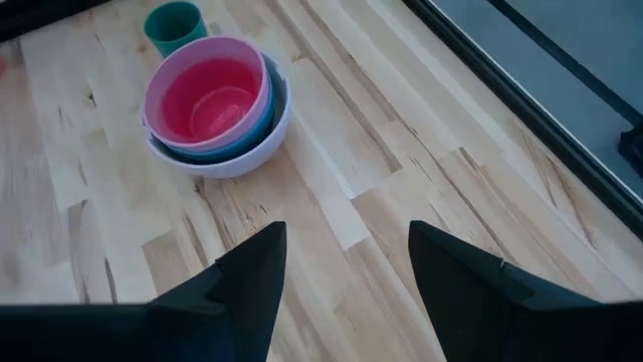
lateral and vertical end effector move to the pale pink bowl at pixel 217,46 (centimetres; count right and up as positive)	-13.7, 7.0
